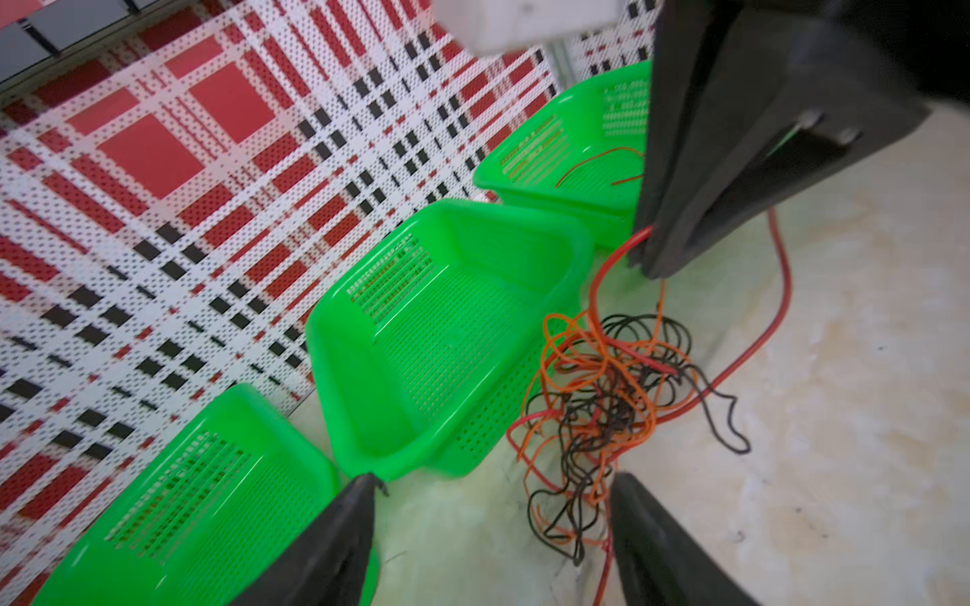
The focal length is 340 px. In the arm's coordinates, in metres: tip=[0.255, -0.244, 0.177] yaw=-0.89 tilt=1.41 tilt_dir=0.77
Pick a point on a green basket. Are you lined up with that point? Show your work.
Green basket: at (426, 326)
Spot straight below the gripper: below the picture
Gap right in the picture ≈ -0.191 m
Gap up in the picture ≈ 0.321 m
Picture right, in the arm's axes = (cos(yaw), sin(yaw)) = (cos(-0.89), sin(-0.89)) = (0.629, -0.777)
Picture up, in the arm's axes = (-sin(yaw), cos(yaw)) = (0.777, 0.629)
Move = gap right × picture right + gap up × picture up = -0.191 × (0.629, -0.777) + 0.321 × (0.777, 0.629) = (0.129, 0.350) m
Goal = tip + move = (0.255, -0.244) + (0.129, 0.350) = (0.384, 0.106) m
Distance to move = √(0.129² + 0.350²) = 0.373 m
Lined up (within 0.02 m)? 0.373 ≥ 0.02, so no
